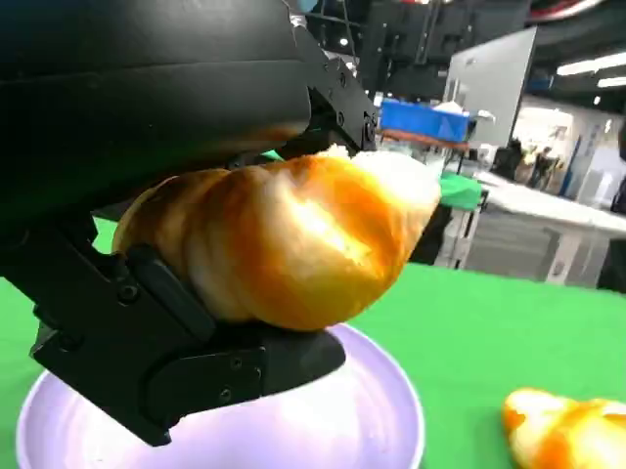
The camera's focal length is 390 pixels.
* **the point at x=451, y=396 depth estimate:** 9.8 in
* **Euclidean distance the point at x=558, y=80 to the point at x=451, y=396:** 209.7 in
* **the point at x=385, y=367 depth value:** 9.2 in
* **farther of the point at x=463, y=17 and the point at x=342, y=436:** The point at x=463, y=17
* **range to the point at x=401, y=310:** 14.2 in
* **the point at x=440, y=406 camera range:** 9.3 in
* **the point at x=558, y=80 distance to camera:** 174.1 in
